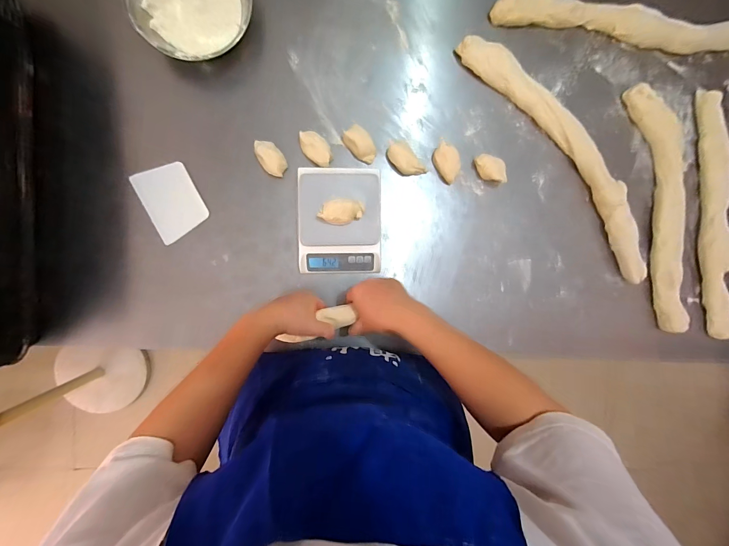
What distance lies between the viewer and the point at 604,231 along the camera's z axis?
24.11 inches

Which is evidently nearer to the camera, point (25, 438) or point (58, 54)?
point (58, 54)

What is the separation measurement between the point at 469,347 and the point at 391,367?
0.12 metres

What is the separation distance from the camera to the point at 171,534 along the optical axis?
0.20m

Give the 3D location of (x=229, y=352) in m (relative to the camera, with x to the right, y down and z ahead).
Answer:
(-0.165, 0.097, 0.380)

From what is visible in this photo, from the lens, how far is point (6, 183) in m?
0.47

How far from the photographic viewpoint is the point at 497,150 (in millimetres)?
598

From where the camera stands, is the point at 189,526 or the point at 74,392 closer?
the point at 189,526

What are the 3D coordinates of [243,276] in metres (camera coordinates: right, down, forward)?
(-0.223, 0.006, 0.572)

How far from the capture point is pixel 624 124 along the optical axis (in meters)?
0.61

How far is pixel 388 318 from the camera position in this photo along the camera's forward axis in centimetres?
46.0

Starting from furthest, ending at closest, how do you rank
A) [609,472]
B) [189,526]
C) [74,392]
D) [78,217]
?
[74,392] → [78,217] → [609,472] → [189,526]

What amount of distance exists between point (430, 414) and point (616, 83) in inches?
28.36

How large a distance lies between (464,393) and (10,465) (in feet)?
6.93

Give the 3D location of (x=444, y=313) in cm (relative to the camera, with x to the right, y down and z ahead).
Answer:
(15.6, 7.8, 60.4)

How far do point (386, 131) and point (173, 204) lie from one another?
1.330ft

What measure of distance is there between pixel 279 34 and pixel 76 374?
150.1 cm

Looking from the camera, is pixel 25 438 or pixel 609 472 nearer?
pixel 609 472

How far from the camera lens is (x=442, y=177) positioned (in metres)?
0.58

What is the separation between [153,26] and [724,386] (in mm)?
2312

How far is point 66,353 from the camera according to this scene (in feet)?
4.11

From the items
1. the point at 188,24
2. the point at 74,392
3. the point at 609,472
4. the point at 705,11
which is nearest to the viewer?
the point at 609,472

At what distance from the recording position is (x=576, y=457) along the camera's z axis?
27.5 cm
